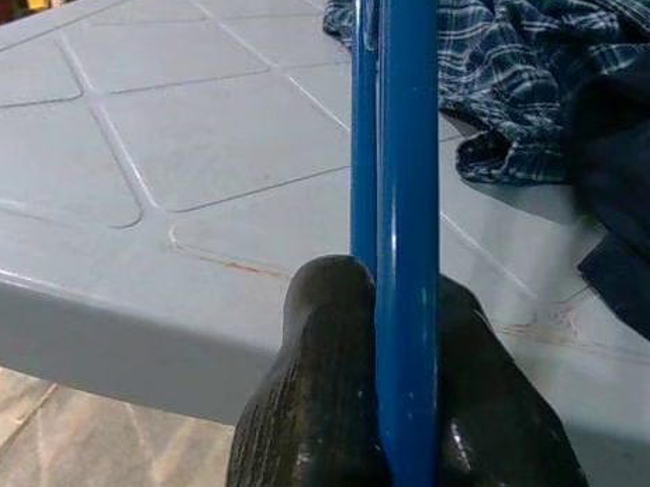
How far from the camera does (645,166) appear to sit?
251 mm

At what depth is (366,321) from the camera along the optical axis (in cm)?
7.3

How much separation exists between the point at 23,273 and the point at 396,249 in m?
0.15

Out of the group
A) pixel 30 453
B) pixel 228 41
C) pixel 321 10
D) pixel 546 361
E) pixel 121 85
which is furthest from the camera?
pixel 30 453

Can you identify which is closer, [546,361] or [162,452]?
[546,361]

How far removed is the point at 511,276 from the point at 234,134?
0.486ft

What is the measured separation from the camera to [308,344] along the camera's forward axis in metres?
0.07

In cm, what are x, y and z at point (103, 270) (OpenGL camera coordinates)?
(-7.1, -0.9, -18.6)

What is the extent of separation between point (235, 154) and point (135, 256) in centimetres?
8.7

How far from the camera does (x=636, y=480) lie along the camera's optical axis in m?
0.17

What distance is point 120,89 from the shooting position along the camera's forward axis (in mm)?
304

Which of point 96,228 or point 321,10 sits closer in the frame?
point 96,228

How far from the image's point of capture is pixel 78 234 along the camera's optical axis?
0.652 feet

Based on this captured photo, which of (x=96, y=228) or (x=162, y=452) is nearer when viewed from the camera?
(x=96, y=228)

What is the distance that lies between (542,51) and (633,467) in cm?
25.5

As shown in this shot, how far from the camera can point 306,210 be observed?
236 millimetres

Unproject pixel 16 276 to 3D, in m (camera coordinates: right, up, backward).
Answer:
(-0.095, -0.010, -0.177)

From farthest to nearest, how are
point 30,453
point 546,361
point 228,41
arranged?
point 30,453, point 228,41, point 546,361

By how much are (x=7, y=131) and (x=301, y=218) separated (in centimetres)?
13.4

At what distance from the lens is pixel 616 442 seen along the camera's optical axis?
166 millimetres

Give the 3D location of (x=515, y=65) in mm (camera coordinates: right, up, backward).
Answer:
(104, 97, -309)

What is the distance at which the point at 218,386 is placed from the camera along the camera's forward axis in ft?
0.58

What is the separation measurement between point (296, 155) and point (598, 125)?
15.0cm
